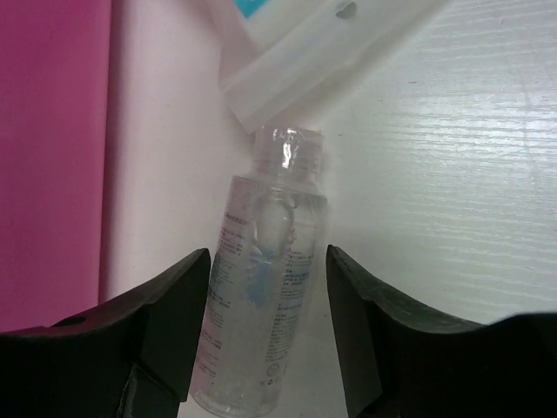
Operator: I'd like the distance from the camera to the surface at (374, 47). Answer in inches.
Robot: About 5.8 in from the camera.
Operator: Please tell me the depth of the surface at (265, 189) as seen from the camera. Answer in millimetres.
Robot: Approximately 131 mm.
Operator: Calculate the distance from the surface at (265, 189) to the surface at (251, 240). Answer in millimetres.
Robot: They're about 20 mm apart.
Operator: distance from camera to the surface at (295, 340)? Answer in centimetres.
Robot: That's 16.1 cm.
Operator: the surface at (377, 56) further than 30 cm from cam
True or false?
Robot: false
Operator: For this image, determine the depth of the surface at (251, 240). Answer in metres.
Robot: I'd say 0.127 m.
